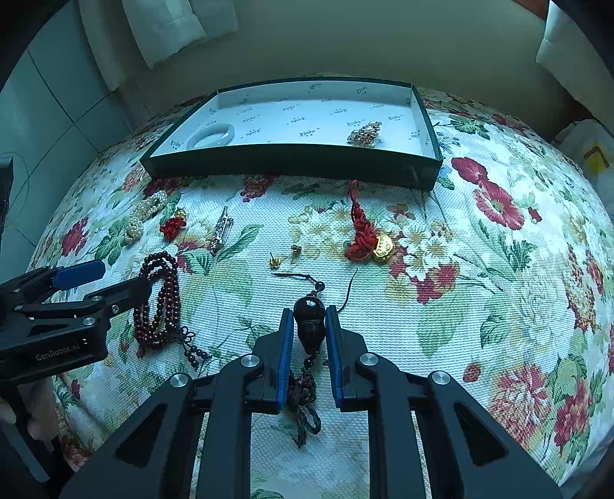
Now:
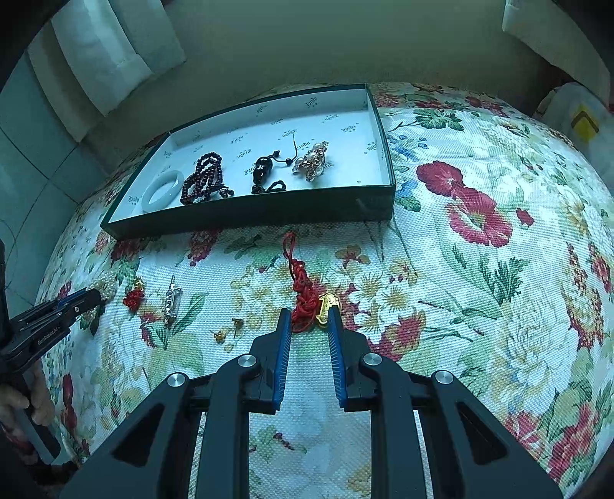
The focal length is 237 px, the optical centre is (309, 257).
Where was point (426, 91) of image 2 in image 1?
[459, 102]
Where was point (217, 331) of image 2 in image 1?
[271, 258]
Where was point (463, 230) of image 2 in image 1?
[487, 211]
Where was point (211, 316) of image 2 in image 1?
[266, 245]
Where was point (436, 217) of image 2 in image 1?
[466, 197]
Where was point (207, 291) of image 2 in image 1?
[262, 224]
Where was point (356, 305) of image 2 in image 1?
[405, 248]
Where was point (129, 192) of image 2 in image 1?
[172, 136]
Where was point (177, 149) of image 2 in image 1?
[222, 108]
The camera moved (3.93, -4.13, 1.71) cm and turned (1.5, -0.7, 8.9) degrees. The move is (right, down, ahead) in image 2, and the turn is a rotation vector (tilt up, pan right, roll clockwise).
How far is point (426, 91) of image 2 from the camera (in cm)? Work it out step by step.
Same point in image 1: (459, 102)
Lens distortion: too large to triangulate
Depth ~ 32.3 cm
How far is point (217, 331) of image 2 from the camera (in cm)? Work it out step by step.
Same point in image 1: (271, 258)
Lens distortion: too large to triangulate
Depth ~ 14.7 cm
